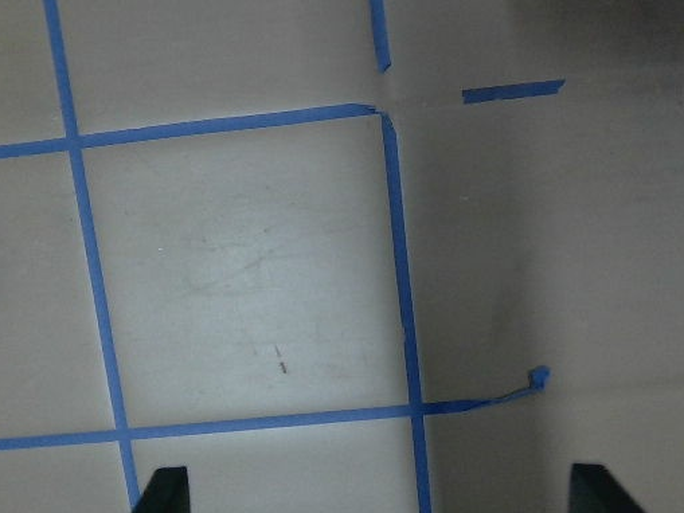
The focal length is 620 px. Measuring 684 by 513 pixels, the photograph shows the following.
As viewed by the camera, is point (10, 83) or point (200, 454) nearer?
point (10, 83)

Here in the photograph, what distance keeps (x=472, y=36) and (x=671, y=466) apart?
14.73 inches

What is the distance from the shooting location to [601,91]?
455 millimetres

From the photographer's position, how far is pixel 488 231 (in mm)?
476

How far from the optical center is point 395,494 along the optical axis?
1.692ft

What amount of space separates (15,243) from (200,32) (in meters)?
0.222

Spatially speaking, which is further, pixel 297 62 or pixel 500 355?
pixel 500 355

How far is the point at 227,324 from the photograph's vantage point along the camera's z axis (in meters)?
0.496

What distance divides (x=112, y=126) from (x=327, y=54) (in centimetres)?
17.3

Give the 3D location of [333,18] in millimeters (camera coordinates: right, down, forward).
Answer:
(-6, -175, 452)

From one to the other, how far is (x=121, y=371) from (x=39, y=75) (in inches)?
9.42

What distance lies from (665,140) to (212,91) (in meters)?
0.338

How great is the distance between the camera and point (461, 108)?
0.460 metres

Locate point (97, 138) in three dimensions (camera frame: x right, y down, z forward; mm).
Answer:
(-188, -90, 473)

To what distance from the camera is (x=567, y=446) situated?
503 mm

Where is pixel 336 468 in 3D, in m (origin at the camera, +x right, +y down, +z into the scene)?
(-0.004, 0.174, 0.513)

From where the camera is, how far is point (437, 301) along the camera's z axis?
0.486 m

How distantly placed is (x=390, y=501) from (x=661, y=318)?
0.260 m

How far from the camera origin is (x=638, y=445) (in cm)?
50.1

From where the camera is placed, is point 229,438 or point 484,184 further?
point 229,438

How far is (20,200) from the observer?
484mm
